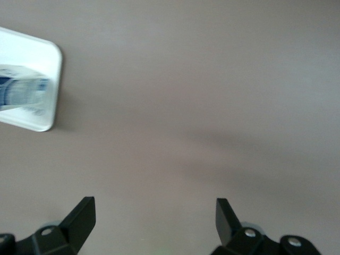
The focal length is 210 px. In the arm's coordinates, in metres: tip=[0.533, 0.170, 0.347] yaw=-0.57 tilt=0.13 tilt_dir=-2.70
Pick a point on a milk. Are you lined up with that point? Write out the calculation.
Milk: pixel (21, 92)
Going straight down, the gripper lands at: (175, 120)
Offset right in the picture ≈ -0.319 m
Offset up in the picture ≈ 0.079 m
Picture right, in the arm's axes = (cos(yaw), sin(yaw)) = (cos(-0.57), sin(-0.57)) = (0.842, -0.540)
Picture up, in the arm's axes = (-sin(yaw), cos(yaw)) = (0.540, 0.842)
Move = offset right · picture right + offset up · picture up = -0.319 · (0.842, -0.540) + 0.079 · (0.540, 0.842) = (-0.226, 0.239) m
New position = tip + move = (0.533, 0.170) + (-0.226, 0.239) = (0.307, 0.409) m
Distance to move = √((-0.226)² + 0.239²) = 0.329 m
Lined up (within 0.02 m)? 0.329 ≥ 0.02, so no
